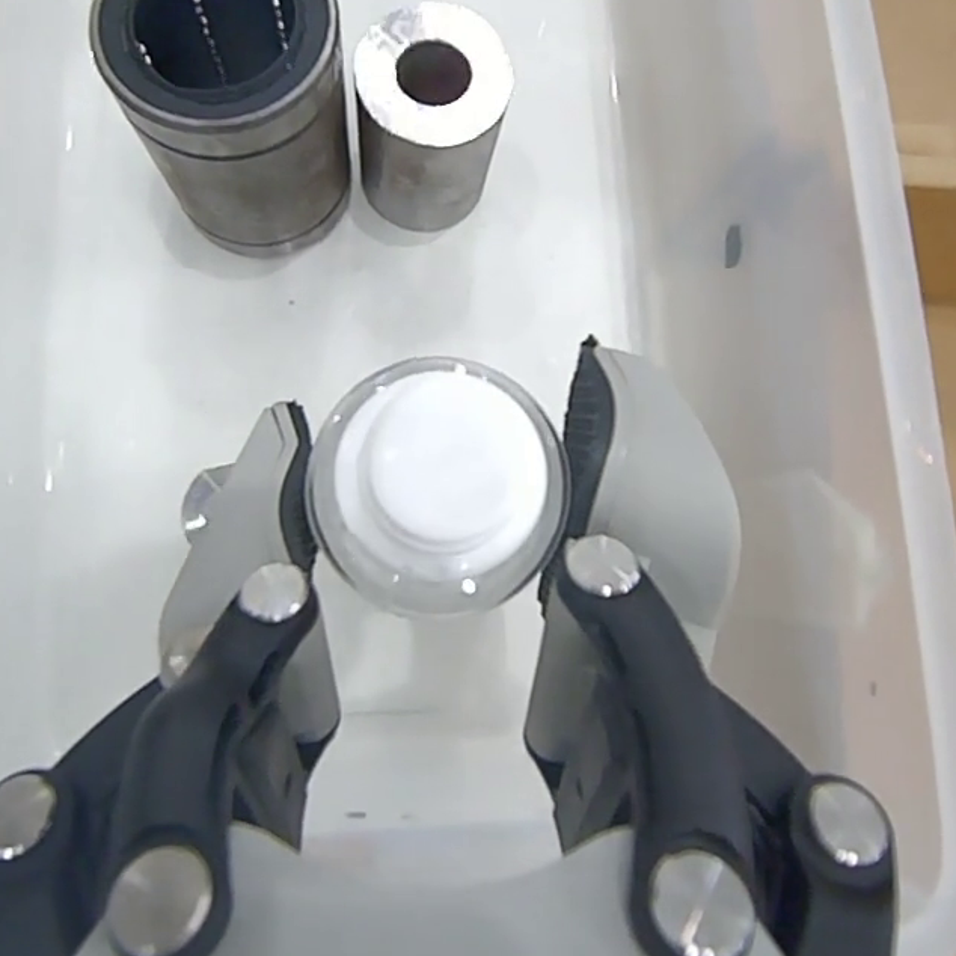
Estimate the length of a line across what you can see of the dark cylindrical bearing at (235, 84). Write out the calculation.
True size ≈ 4.7 cm
Endpoints: (144, 140), (336, 24)
Size in the image = sqrt((336 - 144)^2 + (140 - 24)^2) = 224 px
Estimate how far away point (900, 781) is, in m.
0.119
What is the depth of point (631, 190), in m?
0.227
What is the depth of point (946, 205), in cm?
16.8
